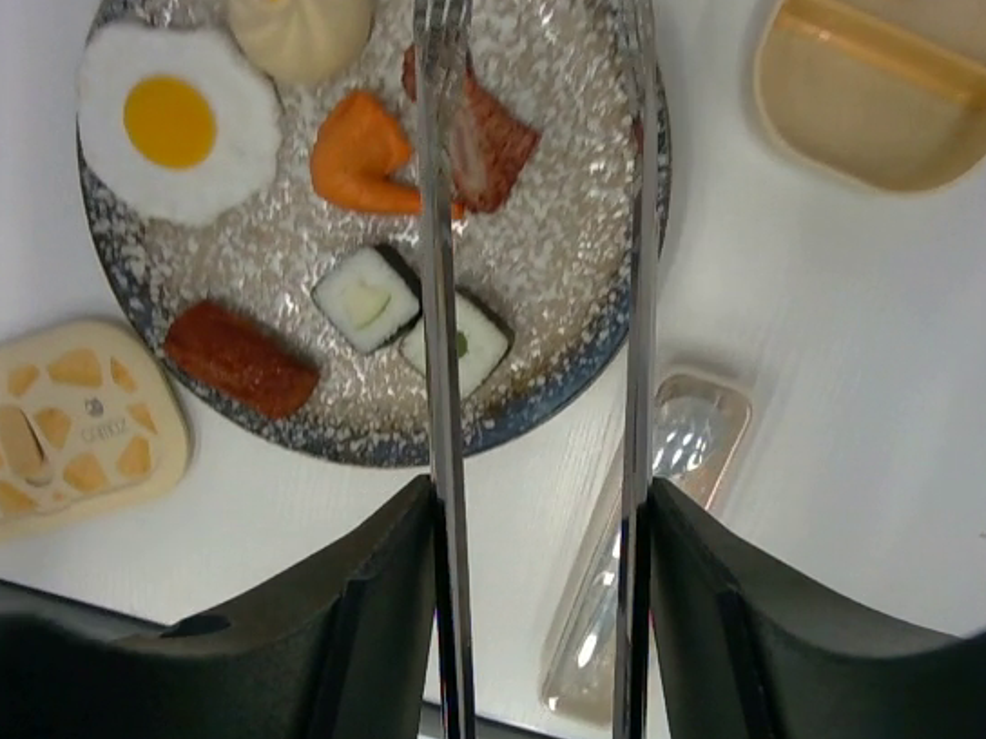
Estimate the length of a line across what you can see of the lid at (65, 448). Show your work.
True size ≈ 10.4 cm
Edge pixels: (33, 333), (84, 516)
Size in pixels = √((84 - 33)² + (516 - 333)²) = 190 px
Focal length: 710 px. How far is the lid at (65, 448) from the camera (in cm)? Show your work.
Distance = focal length × true size / size in pixels = 710 × 10.4 / 190 = 38.9 cm
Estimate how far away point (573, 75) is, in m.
0.309
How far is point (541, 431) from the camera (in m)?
0.364
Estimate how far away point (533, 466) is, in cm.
36.9
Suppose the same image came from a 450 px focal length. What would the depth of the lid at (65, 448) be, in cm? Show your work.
Distance = focal length × true size / size in pixels = 450 × 10.4 / 190 = 24.6 cm
